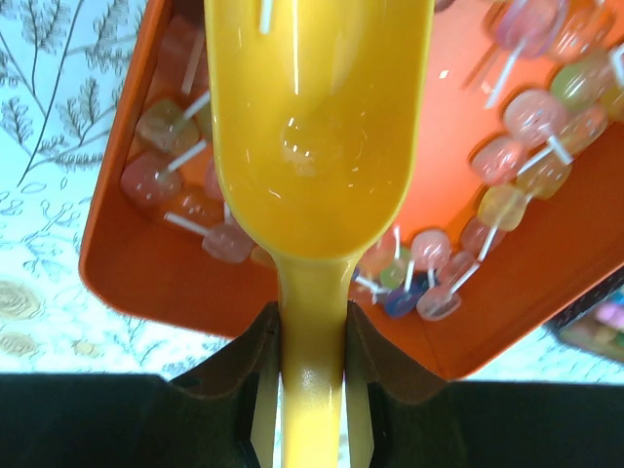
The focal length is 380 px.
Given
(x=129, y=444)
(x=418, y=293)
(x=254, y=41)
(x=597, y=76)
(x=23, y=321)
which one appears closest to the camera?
(x=129, y=444)

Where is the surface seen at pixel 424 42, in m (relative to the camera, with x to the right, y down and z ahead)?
(0.031, -0.053, 0.103)

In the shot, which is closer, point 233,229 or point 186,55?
point 186,55

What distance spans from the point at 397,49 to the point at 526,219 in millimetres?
112

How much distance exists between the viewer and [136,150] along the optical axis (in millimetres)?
149

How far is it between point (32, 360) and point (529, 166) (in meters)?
0.32

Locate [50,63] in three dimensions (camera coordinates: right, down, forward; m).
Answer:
(-0.093, -0.062, 0.135)

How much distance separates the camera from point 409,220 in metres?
0.19

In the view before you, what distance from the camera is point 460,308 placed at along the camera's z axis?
185 millimetres

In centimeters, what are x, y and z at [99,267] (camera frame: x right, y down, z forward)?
(-7.4, 1.0, 13.2)

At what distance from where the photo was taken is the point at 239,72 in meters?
0.10

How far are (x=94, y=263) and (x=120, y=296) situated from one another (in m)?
0.01

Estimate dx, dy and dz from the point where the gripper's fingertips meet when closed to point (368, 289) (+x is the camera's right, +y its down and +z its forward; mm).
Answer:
(31, 8, 53)

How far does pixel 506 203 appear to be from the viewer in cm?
18.0

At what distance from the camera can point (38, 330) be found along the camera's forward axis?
9.22 inches

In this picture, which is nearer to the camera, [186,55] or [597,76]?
[186,55]

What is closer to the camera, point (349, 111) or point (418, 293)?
point (349, 111)

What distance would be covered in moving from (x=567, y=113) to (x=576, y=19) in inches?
1.46

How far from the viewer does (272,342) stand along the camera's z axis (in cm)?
10.3

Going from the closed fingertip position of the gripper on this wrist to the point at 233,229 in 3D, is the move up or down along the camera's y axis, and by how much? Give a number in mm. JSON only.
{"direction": "up", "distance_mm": 23}

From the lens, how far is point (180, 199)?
0.16 metres

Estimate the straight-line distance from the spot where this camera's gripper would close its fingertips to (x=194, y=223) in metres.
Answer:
0.06

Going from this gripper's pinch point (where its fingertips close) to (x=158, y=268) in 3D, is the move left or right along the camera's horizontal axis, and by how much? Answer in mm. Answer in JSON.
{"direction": "left", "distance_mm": 60}

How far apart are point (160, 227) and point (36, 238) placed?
7.3cm

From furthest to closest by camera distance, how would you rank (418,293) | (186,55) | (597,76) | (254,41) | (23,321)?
(23,321) → (418,293) → (597,76) → (186,55) → (254,41)

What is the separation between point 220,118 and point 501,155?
0.13m

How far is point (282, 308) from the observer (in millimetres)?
121
